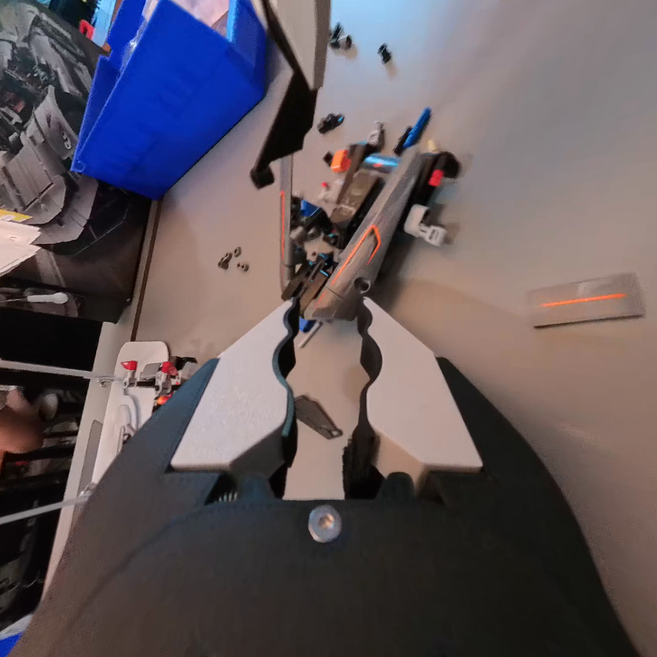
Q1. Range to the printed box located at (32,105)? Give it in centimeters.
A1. 36.5

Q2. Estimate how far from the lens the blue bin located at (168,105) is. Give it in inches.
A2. 11.7

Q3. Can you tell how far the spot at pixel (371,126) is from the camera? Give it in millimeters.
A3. 199

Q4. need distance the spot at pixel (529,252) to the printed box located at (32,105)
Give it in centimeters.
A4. 59.5

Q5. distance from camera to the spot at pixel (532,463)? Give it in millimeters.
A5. 62

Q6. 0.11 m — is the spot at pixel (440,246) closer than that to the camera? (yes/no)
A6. No.

